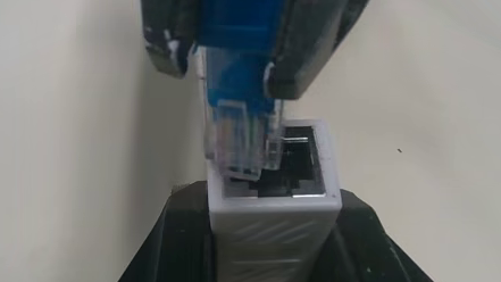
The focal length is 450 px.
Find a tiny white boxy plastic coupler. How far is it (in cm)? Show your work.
Pixel: (269, 222)
Opposite edges: (210, 211), (341, 198)
Apparent size = √((341 − 210)² + (211 − 198)²) = 132 px
Real size ≈ 2.1 cm
Depth = focal length × real size ÷ apparent size = 450 × 2.1 ÷ 132 = 7.2 cm
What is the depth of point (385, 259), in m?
0.067
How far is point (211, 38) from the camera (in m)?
0.056
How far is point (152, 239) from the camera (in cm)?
7.1
